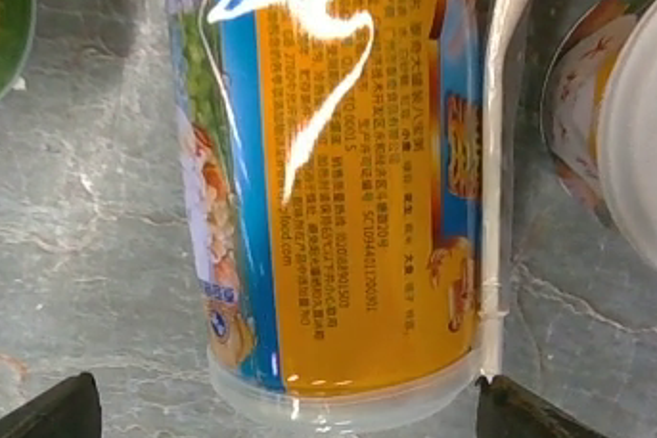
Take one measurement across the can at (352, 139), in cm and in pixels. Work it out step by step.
Physical span ~ 6.3 cm
Endpoints: (180, 146), (479, 135)
Span in the image = sqrt((479 - 180)**2 + (146 - 135)**2) = 299 px
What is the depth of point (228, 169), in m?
0.149
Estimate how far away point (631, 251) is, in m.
0.206
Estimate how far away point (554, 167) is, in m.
0.201
